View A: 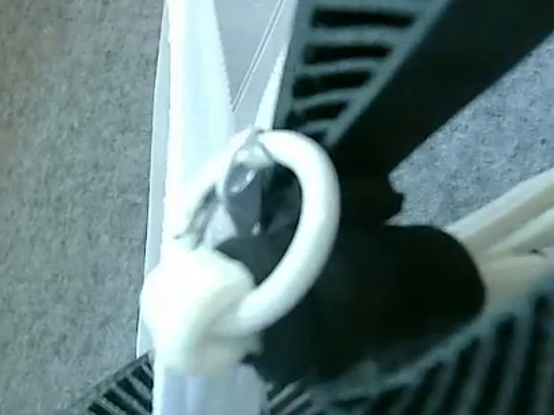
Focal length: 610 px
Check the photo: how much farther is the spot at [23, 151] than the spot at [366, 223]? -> roughly 312 mm
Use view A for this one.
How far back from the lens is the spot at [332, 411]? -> roughly 96 mm
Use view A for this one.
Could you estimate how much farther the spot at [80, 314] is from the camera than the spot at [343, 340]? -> roughly 236 mm
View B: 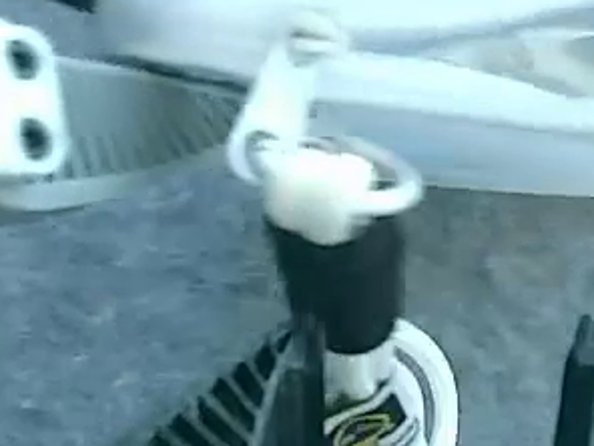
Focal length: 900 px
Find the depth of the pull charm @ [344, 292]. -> roughly 138 mm
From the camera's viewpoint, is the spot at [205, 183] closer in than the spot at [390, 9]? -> no
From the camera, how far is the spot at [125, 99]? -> roughly 149 mm
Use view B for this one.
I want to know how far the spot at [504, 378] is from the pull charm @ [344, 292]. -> roughly 155 mm
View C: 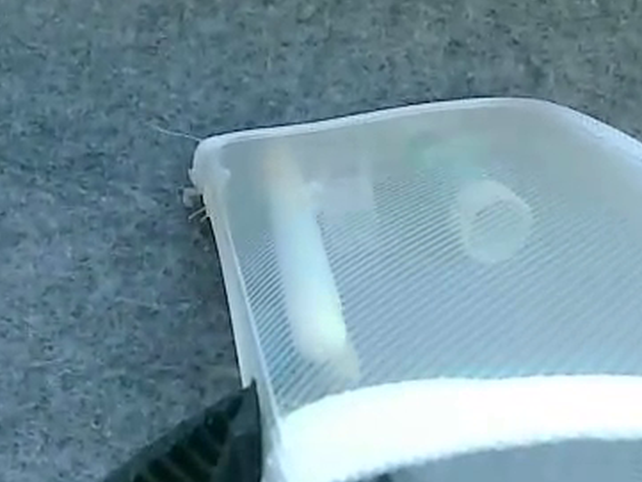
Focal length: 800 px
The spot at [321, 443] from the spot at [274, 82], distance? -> roughly 218 mm
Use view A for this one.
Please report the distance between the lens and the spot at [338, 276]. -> roughly 95 mm
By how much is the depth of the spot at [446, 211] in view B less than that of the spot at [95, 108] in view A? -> 85 mm
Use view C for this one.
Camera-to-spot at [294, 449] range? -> roughly 103 mm
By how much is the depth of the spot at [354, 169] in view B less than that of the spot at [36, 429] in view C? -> 130 mm
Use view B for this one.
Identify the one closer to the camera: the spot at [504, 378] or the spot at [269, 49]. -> the spot at [269, 49]
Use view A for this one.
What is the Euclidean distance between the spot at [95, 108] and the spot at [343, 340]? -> roughly 332 mm
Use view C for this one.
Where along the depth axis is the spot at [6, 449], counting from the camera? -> roughly 263 mm
